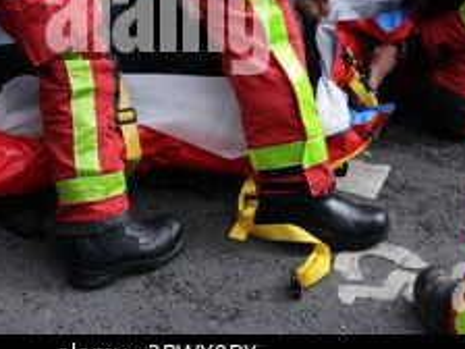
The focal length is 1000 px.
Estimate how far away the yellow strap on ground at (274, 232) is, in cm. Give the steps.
Opposite edges: (237, 196), (328, 274)
Actual size ≈ 34.2 cm
Apparent size = √((328 − 237)² + (274 − 196)²) = 120 px
Distance = focal length × actual size ÷ apparent size = 1000 × 34.2 ÷ 120 = 285.0 cm
